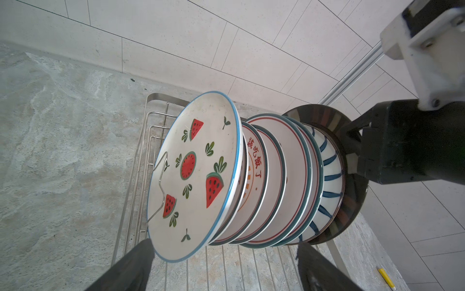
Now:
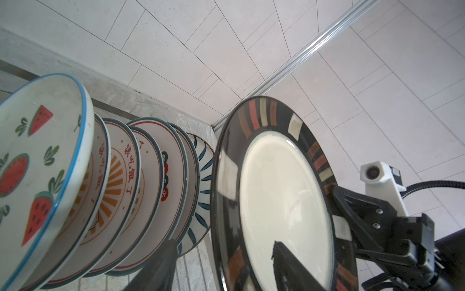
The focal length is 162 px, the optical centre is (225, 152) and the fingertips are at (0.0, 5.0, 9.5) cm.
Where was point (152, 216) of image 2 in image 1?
[281, 196]
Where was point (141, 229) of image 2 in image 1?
[273, 206]
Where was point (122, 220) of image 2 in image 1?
[258, 198]
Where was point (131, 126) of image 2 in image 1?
[247, 124]
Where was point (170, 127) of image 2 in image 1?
[283, 119]
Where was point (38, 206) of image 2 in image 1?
[211, 182]
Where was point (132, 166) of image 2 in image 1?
[258, 154]
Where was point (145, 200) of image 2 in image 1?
[273, 182]
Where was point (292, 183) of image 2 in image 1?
out of view
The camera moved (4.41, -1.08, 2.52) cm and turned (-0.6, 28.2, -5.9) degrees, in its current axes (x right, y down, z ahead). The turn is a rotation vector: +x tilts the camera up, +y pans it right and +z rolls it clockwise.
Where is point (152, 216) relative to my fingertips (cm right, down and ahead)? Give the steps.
In image 1: (281, 196)
Lens distortion: small
Without the rotation = (281, 196) rotated by (0.6, -28.2, 5.9) degrees = (195, 194)
Parallax in x = 195 − 152 = 43 px
Pixels from centre = 195 − 225 = -30 px
Depth = (focal length × move right − pixels from centre × move ahead) ÷ parallax = (162 × 4.41 − (-30) × 2.52) ÷ 43 = (714.42 − (-75.6)) ÷ 43 = 790.02 ÷ 43 = 18.4 cm
Right of the camera ≈ -8.2 cm
Down from the camera ≈ 6.7 cm
Offset = (right, down, depth) − fingertips = (-8.2, 6.7, 18.4) − (0.0, 5.0, 9.5) = (-8.2, 1.7, 8.9) cm
Between the fingers? no
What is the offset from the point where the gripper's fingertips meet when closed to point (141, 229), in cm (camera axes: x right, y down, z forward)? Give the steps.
In image 1: (273, 206)
Lens distortion: small
Without the rotation = (273, 206) rotated by (0.6, -28.2, 5.9) degrees = (186, 204)
Parallax in x = 186 − 141 = 45 px
Pixels from centre = 186 − 225 = -39 px
Depth = (focal length × move right − pixels from centre × move ahead) ÷ parallax = (162 × 4.41 − (-39) × 2.52) ÷ 45 = (714.42 − (-98.28)) ÷ 45 = 812.7 ÷ 45 = 18.1 cm
Right of the camera ≈ -9.5 cm
Down from the camera ≈ 7.9 cm
Offset = (right, down, depth) − fingertips = (-9.5, 7.9, 18.1) − (0.0, 5.0, 9.5) = (-9.5, 2.9, 8.6) cm
Between the fingers? no
